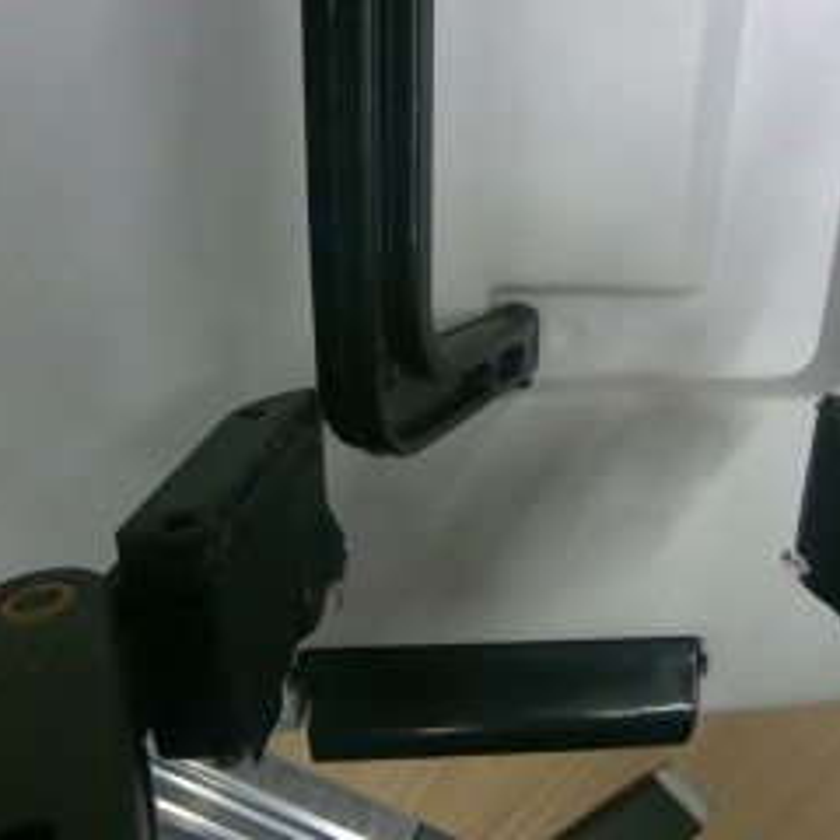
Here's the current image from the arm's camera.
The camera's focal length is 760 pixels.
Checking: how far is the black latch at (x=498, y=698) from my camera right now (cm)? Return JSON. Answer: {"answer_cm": 13.4}
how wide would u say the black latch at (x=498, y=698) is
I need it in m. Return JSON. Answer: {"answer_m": 0.020}
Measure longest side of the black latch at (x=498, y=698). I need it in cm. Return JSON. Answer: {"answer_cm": 7.2}
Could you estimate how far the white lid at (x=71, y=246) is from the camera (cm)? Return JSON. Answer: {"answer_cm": 10.9}
